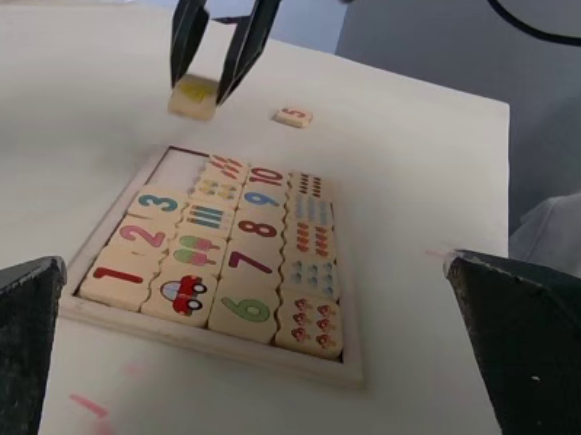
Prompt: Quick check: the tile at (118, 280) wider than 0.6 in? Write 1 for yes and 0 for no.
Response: 1

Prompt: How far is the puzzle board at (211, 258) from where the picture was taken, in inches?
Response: 11.6 in

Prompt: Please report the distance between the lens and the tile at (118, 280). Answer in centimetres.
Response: 26.6 cm

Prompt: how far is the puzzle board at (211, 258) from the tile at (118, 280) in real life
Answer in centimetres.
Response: 5.2 cm

